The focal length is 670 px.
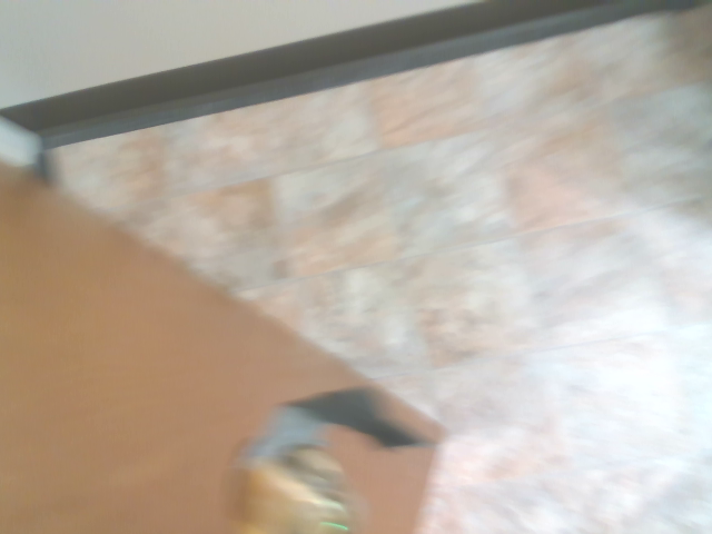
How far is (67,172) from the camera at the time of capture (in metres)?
1.258

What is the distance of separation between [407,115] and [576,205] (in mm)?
330

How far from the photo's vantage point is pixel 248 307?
1.150 metres

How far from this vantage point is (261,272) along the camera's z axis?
1185 millimetres

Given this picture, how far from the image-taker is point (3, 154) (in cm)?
123.0

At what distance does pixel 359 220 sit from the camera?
1178mm

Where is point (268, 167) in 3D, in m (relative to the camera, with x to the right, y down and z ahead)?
(-0.160, -0.171, 1.214)

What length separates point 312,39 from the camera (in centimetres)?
118.5

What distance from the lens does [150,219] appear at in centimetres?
122.4

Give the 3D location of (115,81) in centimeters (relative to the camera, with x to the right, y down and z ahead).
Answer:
(-43.4, -32.4, 121.8)

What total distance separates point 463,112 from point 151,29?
53.8 centimetres

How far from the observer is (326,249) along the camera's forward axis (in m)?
1.177

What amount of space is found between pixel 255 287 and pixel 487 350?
413 millimetres

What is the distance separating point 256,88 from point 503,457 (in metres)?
0.773

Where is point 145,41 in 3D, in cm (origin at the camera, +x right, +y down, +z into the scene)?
(-35.2, -36.7, 112.9)

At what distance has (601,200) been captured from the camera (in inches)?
44.74

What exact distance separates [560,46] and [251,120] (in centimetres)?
56.1

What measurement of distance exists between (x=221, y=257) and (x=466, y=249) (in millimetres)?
430
